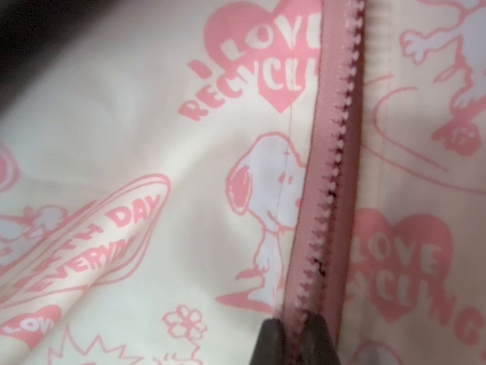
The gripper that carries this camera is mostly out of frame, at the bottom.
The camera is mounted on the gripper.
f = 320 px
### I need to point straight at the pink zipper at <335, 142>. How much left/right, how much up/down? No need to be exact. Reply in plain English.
The sideways and vertical offset from the gripper's axis to the pink zipper at <335, 142> is 1 cm right and 5 cm up.

